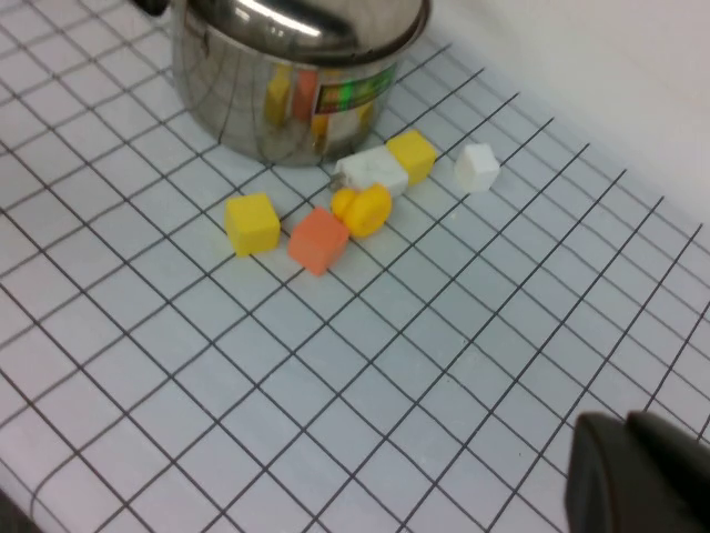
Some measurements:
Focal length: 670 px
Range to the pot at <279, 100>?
21.7 inches.
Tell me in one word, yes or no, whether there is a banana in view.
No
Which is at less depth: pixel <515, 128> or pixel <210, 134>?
Pixel <210, 134>.
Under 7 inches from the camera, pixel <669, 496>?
Yes.
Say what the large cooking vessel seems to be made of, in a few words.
Shiny metal, likely stainless steel
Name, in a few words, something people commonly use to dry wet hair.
A towel or hair dryer
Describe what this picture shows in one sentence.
A shiny pot with a lid stands on a white surface marked with a dark grid, with several small yellow, white and orange blocks and a small yellow-orange object beside it.
